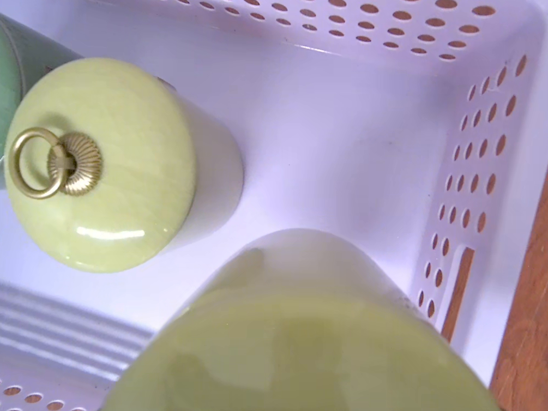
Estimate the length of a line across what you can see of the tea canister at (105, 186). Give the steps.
Real span ~ 7.7 cm
Opposite edges: (56, 258), (173, 91)
Span in the image = sqrt((173 - 56)**2 + (258 - 91)**2) = 204 px
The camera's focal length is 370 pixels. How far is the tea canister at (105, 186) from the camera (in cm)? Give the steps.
Distance from the camera = focal length * real span / span in the image = 370 * 7.7 / 204 = 14.0 cm
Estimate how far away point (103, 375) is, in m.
0.24
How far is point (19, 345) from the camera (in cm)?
24.4
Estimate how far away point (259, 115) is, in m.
0.22
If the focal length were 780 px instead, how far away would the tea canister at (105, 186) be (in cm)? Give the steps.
Distance from the camera = focal length * real span / span in the image = 780 * 7.7 / 204 = 29.4 cm
